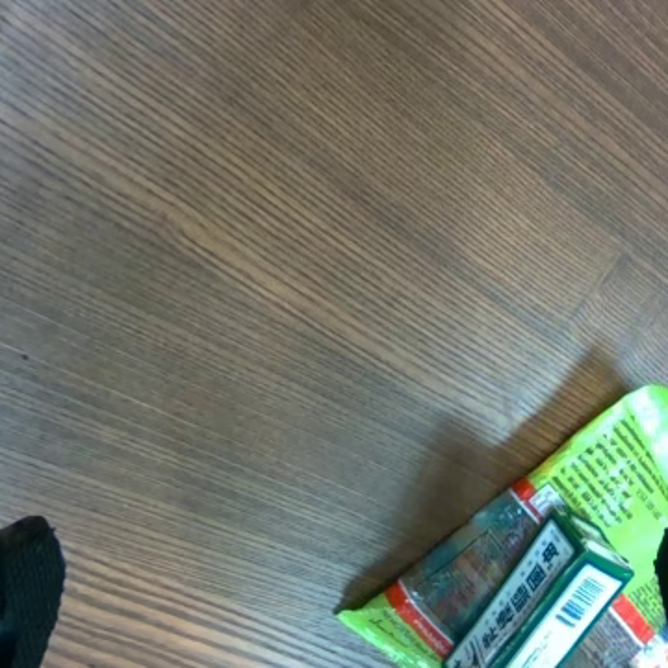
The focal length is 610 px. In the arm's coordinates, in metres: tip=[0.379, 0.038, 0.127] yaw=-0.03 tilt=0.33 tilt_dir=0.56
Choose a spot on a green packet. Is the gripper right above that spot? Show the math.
Green packet: at (631, 470)
Where the gripper would land: (258, 324)
Offset right in the image ~ 0.161 m
Offset up in the image ~ -0.072 m
Image right, in the arm's axes = (cos(yaw), sin(yaw)) = (cos(-0.03), sin(-0.03)) = (1.000, -0.030)
Image up, in the arm's axes = (-sin(yaw), cos(yaw)) = (0.030, 1.000)
Move = offset right * image right + offset up * image up = 0.161 * (1.000, -0.030) + (-0.072) * (0.030, 1.000) = (0.159, -0.077) m
New position = tip + move = (0.379, 0.038) + (0.159, -0.077) = (0.538, -0.039) m
Length of the move = sqrt(0.159**2 + (-0.077)**2) = 0.177 m
Lined up (within 0.02 m)? 0.177 >= 0.02, so no
